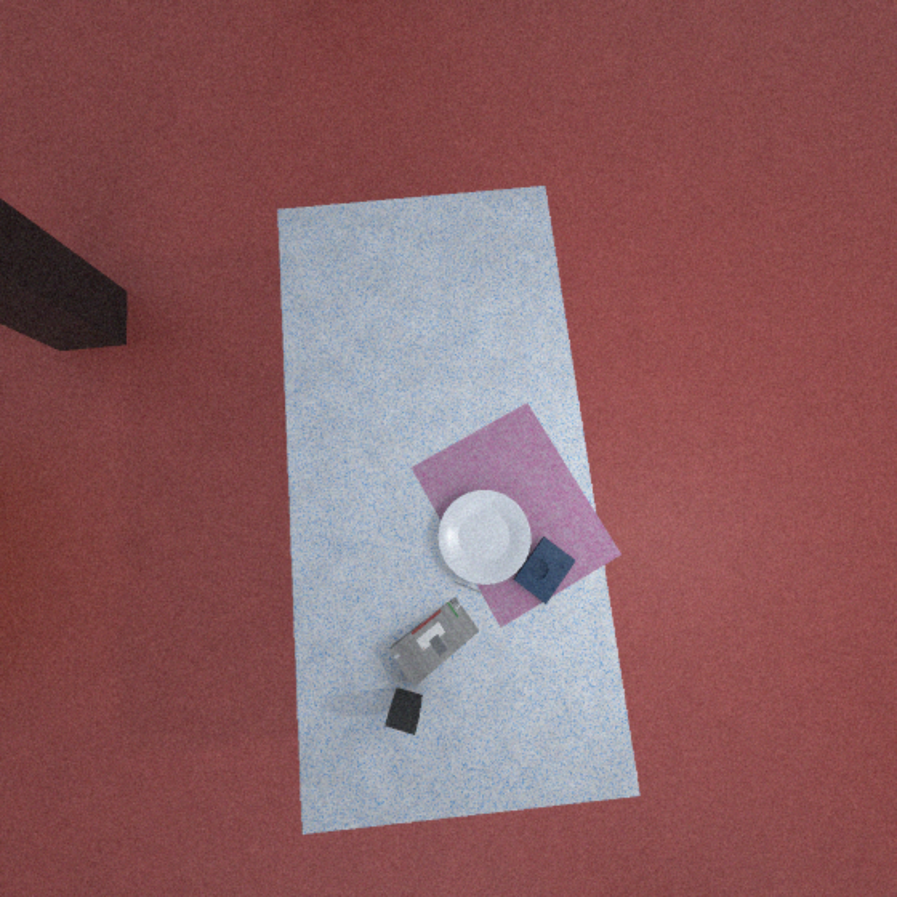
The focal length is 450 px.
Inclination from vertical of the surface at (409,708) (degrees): 1
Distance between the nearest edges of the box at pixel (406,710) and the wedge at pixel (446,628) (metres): 0.018
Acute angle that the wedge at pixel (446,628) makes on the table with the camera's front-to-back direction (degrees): 53
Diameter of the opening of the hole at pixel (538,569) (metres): 0.035
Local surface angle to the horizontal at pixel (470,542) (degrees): 0
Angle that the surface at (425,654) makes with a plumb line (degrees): 77
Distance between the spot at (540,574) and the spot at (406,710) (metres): 0.312
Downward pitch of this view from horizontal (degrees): 80
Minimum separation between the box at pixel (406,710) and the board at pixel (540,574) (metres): 0.250
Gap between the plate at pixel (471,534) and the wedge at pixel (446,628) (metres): 0.040
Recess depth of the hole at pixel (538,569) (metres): 0.008
